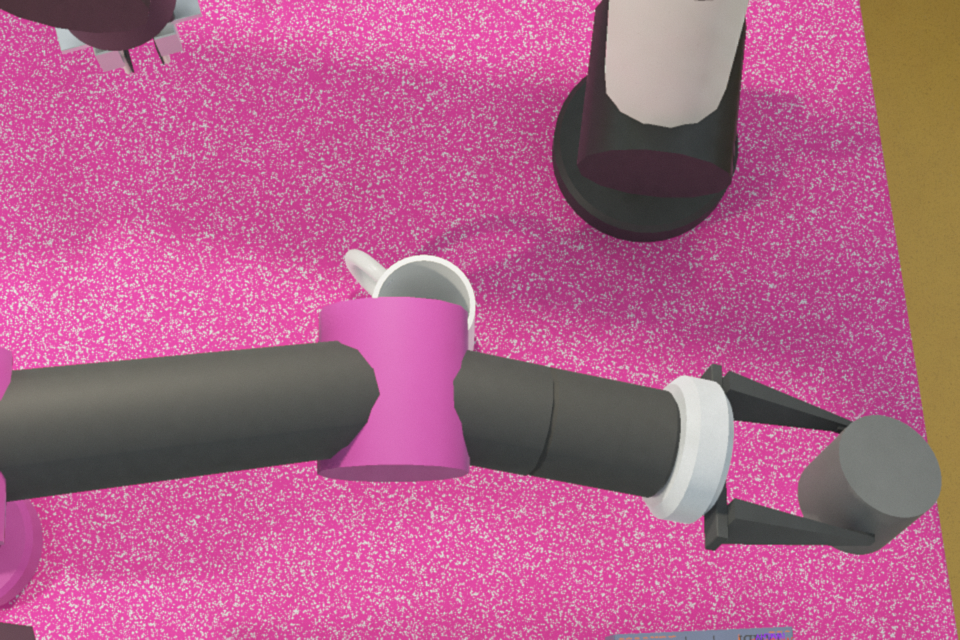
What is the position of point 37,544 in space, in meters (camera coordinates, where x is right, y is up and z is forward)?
(-0.294, -0.149, 1.141)

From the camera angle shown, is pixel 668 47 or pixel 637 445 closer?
pixel 637 445

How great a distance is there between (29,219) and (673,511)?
587mm

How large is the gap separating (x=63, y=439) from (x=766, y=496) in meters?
0.607

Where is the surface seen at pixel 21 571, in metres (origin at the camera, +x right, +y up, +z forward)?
(-0.300, -0.165, 1.124)

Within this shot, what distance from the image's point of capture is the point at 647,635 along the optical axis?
3.546 feet

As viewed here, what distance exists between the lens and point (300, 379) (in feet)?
2.465

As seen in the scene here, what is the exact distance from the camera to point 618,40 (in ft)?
3.129

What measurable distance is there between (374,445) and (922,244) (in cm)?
133.6

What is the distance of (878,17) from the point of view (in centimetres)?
202.8

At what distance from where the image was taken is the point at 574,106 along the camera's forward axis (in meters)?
1.190

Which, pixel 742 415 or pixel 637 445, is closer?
pixel 637 445

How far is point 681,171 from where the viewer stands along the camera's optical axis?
106.8 cm

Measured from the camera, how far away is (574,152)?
1183mm

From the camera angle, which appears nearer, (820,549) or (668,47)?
(668,47)

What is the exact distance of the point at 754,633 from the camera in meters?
1.082

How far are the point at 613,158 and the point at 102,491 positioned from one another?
0.416m
